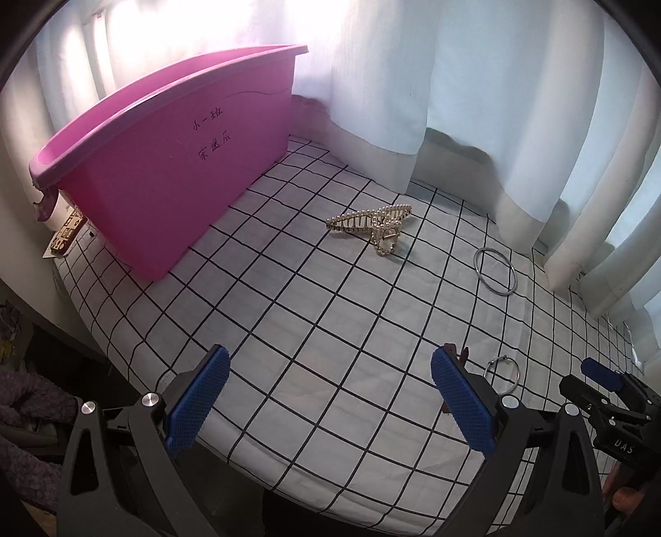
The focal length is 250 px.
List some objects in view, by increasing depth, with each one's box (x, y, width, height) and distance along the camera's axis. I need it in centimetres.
- pink plastic bin: [29, 45, 278, 235], 16.3 cm
- brown hair clip: [326, 204, 86, 51], 25.9 cm

